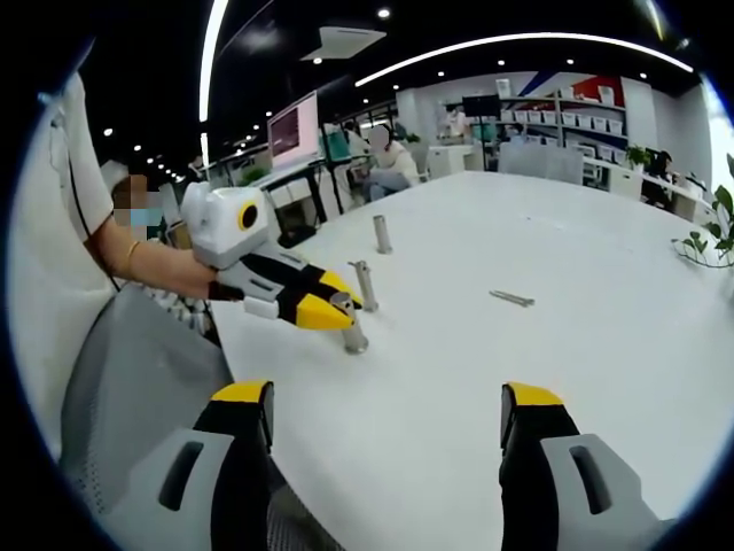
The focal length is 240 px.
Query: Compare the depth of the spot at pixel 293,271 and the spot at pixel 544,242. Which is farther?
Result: spot at pixel 544,242
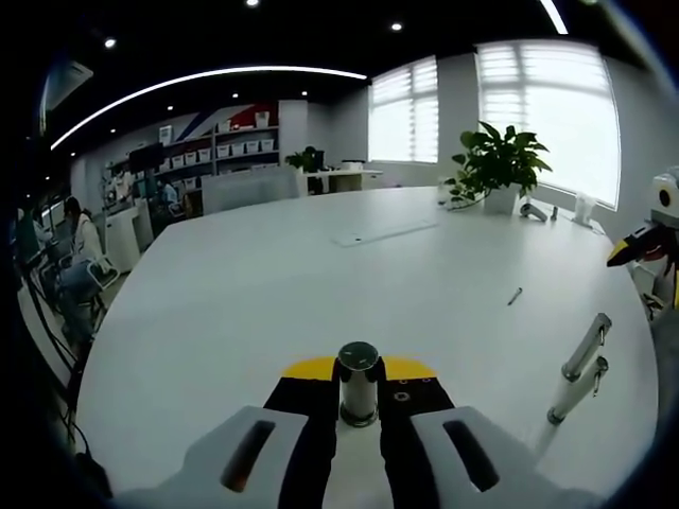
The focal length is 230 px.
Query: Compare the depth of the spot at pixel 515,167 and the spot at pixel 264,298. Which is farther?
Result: spot at pixel 515,167
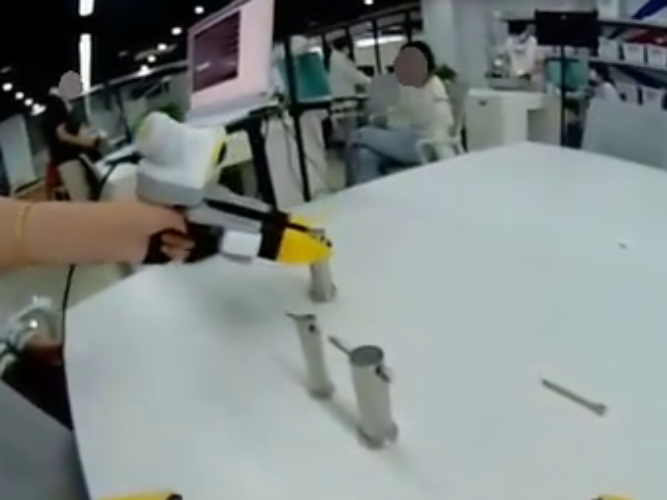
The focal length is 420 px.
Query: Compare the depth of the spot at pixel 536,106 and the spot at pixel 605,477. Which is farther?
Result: spot at pixel 536,106
